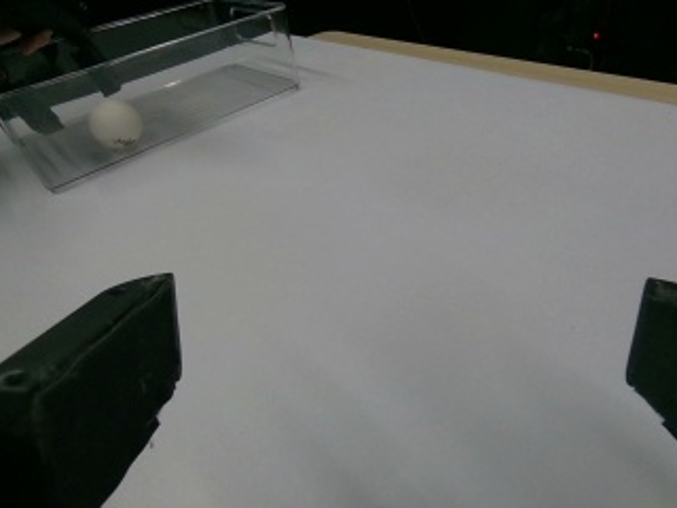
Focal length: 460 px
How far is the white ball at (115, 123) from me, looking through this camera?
~379 mm
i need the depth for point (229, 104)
~447 mm
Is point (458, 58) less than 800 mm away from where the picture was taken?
yes
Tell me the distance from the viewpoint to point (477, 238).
~253 mm
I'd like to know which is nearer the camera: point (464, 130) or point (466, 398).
point (466, 398)
